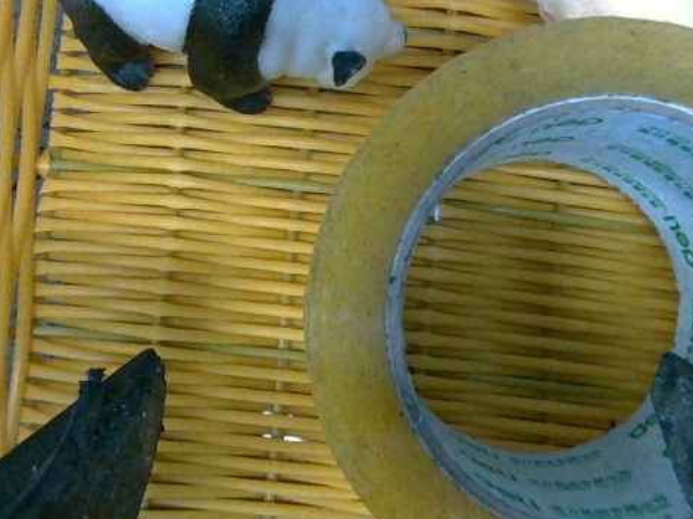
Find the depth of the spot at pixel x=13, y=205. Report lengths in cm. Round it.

About 15cm

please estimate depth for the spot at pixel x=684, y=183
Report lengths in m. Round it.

About 0.12m

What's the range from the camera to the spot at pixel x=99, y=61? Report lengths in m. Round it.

About 0.15m

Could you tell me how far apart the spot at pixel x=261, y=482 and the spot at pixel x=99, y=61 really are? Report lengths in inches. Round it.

About 4in

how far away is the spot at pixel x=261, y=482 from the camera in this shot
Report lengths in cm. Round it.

About 15cm

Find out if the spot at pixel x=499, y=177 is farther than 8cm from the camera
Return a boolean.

True

